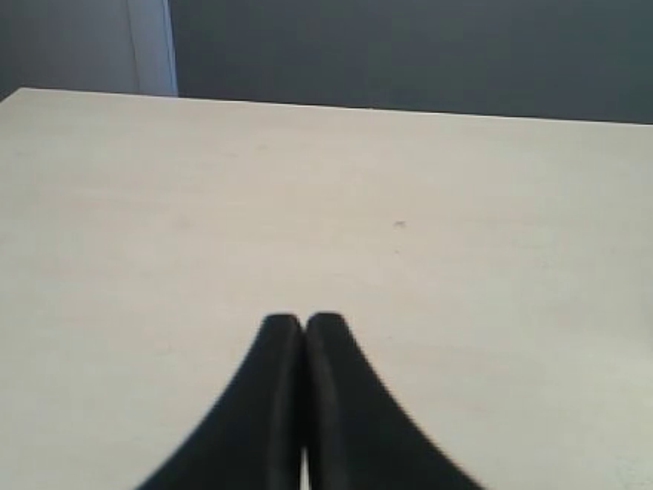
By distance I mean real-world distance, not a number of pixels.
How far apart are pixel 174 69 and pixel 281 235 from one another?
0.606 m

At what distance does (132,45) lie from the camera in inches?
40.60

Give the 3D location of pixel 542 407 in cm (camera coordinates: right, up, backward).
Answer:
(11.2, -8.3, -39.7)

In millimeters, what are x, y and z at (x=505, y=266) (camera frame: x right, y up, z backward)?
(120, -14, -502)

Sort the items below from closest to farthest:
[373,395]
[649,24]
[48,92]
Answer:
[373,395]
[48,92]
[649,24]

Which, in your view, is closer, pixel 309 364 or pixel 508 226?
pixel 309 364

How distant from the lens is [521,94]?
1.008m

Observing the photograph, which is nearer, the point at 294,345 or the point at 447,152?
the point at 294,345

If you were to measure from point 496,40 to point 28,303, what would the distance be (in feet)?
2.385

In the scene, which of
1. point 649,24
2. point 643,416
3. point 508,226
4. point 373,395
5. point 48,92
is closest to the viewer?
point 373,395

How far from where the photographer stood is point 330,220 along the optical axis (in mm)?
547

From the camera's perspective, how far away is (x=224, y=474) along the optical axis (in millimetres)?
75

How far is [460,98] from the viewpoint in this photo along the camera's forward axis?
1024 millimetres

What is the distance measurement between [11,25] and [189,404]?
2.832ft

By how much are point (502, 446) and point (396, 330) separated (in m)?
0.094

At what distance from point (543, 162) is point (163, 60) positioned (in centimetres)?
61.8

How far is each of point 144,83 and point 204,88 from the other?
89mm

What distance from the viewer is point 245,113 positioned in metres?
0.709

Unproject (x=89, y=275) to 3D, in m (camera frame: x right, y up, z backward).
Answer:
(-0.158, -0.020, -0.486)

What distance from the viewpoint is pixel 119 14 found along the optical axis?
100.4cm

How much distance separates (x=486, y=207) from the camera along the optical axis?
566 millimetres

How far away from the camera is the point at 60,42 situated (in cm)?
103.8

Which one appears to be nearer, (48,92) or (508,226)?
(508,226)
